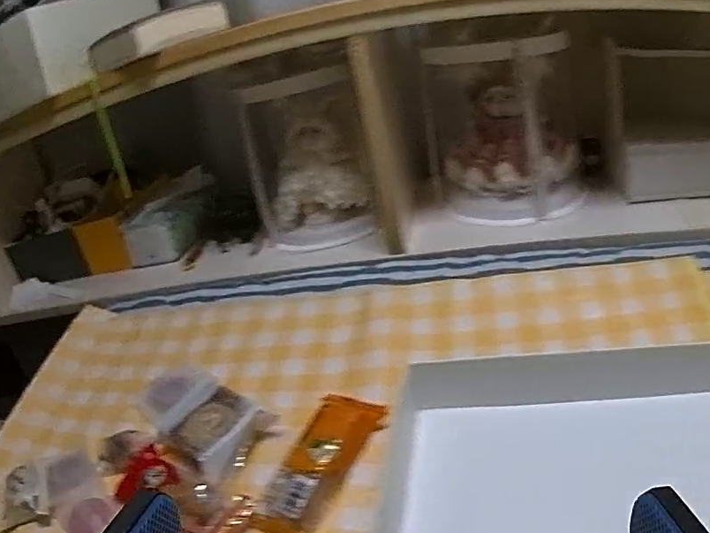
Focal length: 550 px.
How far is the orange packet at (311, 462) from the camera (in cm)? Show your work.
Physical size ~ 4.3 cm
Edges: (289, 450), (342, 479)
Size in the image = sqrt((342 - 289)**2 + (479 - 450)**2) = 60 px
Distance = focal length * physical size / size in the image = 550 * 4.3 / 60 = 39.4 cm
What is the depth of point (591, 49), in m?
0.579
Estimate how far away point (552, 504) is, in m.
0.342
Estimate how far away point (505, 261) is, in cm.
53.5
